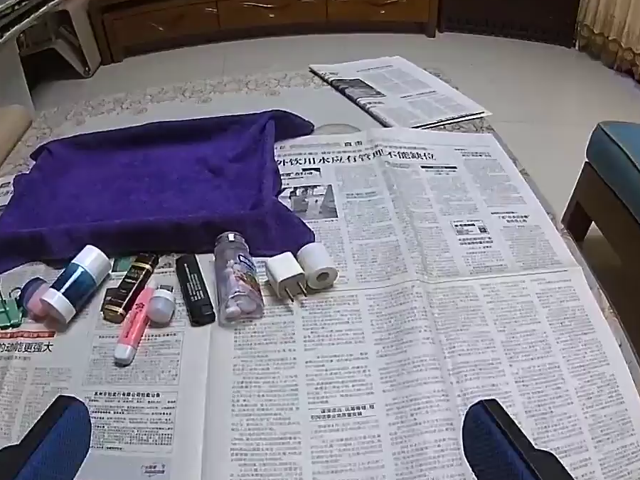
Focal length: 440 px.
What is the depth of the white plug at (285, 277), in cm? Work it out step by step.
Real size ≈ 4.0 cm
Opposite edges: (275, 256), (295, 296)
Size in pixels = sqrt((295 - 275)^2 + (296 - 256)^2) = 45 px
Depth = focal length * real size / size in pixels = 440 * 4.0 / 45 = 39.1 cm
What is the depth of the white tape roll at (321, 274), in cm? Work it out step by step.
Real size ≈ 4.2 cm
Opposite edges: (308, 244), (326, 288)
Size in pixels = sqrt((326 - 308)^2 + (288 - 244)^2) = 48 px
Depth = focal length * real size / size in pixels = 440 * 4.2 / 48 = 38.5 cm
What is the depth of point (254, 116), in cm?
54.3
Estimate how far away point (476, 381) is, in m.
0.32
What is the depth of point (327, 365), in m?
0.34
